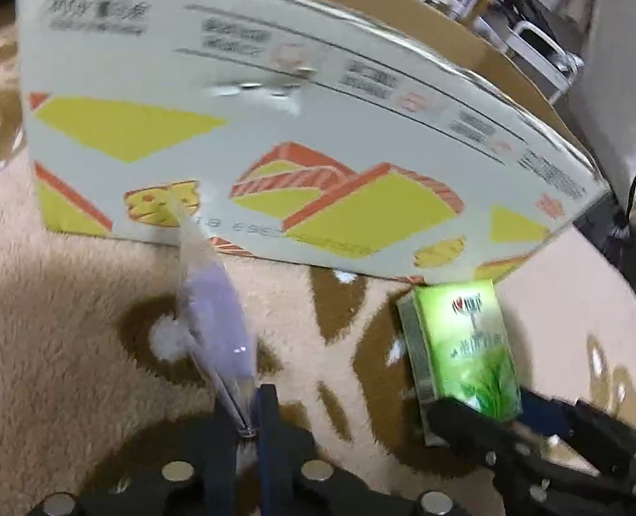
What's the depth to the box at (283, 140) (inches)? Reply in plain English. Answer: 4.4 inches.
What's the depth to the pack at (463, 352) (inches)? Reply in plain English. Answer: 6.6 inches.
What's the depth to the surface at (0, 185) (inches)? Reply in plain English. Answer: 5.4 inches.
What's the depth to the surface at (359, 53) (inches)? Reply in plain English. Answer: 3.5 inches.
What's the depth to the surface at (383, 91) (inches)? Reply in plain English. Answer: 4.0 inches.
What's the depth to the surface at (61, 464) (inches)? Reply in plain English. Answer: 3.7 inches.
